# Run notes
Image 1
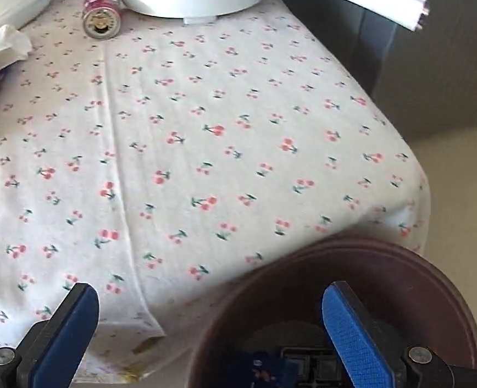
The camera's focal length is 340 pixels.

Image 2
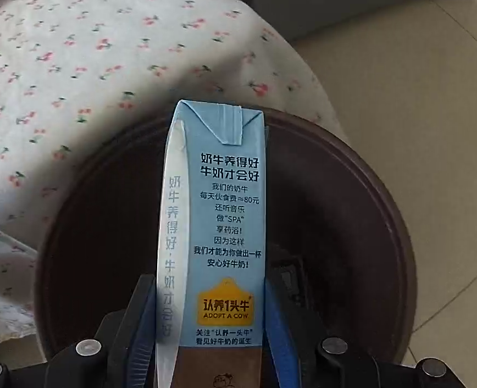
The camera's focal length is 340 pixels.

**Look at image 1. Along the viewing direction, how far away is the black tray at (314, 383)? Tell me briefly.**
Close to 43.6 cm.

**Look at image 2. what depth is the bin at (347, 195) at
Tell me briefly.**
Looks like 23.8 cm.

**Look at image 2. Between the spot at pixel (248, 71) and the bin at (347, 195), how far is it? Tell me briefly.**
I'd say 11.8 cm.

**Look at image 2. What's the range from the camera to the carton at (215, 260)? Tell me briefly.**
Roughly 11.1 cm.

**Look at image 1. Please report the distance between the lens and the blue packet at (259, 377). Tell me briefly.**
Maybe 42.7 cm.

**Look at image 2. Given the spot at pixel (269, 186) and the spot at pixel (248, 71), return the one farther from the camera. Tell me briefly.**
That would be the spot at pixel (269, 186).

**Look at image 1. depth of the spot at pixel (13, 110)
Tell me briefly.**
30.1 cm or so.

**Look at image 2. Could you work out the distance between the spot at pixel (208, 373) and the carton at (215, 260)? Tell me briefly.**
Best guess: 3.9 cm.

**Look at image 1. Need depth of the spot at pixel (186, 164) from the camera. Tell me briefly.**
Roughly 26.9 cm from the viewpoint.

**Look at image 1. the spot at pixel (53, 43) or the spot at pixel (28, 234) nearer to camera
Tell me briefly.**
The spot at pixel (28, 234), I think.

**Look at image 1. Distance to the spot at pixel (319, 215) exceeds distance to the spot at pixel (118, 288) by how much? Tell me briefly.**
Around 3.6 cm deeper.

